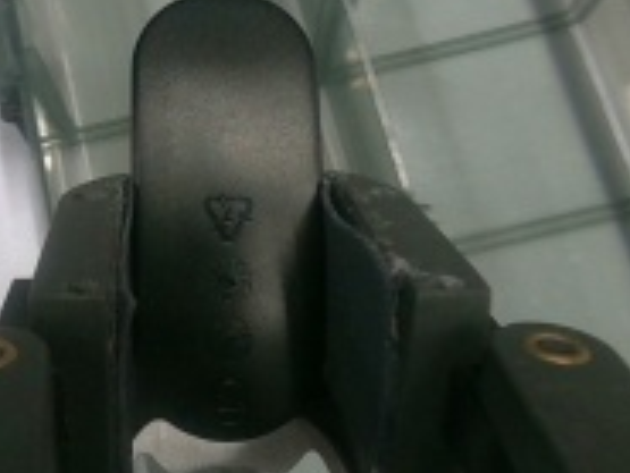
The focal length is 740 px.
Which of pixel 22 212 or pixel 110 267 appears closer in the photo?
pixel 110 267

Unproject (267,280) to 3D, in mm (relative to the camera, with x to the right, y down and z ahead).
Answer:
(-6, 5, 90)

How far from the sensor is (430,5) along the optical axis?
0.193 metres

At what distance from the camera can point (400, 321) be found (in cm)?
7.4

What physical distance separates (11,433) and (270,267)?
4.1 cm

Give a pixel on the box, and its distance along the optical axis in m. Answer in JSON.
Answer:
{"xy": [543, 117], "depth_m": 0.187}

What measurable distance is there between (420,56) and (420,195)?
0.036 m

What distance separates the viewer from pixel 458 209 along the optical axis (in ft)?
0.588

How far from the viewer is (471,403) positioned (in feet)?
0.249

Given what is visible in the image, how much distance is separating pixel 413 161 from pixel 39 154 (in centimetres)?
8.9

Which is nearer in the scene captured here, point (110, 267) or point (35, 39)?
point (110, 267)

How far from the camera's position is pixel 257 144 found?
0.310 ft

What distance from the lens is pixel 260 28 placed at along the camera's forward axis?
99 millimetres

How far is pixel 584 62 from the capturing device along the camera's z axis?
191 mm

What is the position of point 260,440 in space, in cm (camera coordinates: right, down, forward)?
(-0.7, 2.5, 9.0)

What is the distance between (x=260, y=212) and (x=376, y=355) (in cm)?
2.4

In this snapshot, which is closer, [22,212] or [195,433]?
[195,433]

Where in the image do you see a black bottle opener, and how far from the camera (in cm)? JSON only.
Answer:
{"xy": [223, 246], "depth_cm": 9.0}

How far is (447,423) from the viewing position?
7.8 centimetres
